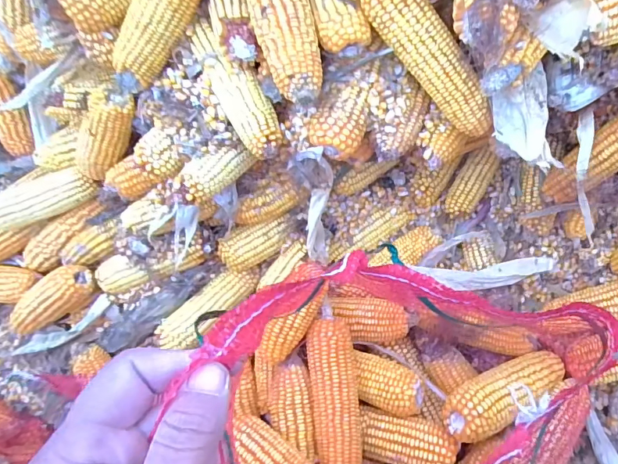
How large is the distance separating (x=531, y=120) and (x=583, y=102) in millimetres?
85

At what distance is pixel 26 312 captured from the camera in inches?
24.56

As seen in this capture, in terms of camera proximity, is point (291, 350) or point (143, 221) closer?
point (291, 350)

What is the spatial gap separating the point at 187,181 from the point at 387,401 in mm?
307

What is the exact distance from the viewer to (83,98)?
50.3 cm

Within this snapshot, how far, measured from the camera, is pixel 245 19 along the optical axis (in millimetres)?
412

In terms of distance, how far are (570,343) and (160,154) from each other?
20.20 inches

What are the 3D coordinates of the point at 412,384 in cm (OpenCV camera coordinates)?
(11.4, 16.6, 45.9)

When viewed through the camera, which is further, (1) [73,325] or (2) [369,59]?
(1) [73,325]

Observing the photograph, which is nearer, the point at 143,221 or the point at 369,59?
the point at 369,59

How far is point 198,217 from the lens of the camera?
54.0 cm

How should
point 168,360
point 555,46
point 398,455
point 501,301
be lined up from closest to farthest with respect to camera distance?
1. point 168,360
2. point 555,46
3. point 398,455
4. point 501,301

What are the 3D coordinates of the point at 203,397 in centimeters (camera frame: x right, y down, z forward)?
(-3.7, 6.1, 16.6)

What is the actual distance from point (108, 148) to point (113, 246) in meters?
0.13

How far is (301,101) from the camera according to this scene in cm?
38.4

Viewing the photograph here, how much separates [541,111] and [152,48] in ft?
1.20

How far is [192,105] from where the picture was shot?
0.46 meters

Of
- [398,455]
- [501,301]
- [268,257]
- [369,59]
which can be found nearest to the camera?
[369,59]

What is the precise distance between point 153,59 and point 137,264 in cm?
24.1

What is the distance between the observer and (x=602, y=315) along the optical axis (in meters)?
0.39

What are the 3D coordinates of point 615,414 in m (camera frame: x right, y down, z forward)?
(0.358, 0.214, 0.457)

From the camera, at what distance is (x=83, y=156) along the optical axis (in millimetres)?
530

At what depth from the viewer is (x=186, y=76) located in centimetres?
46.1
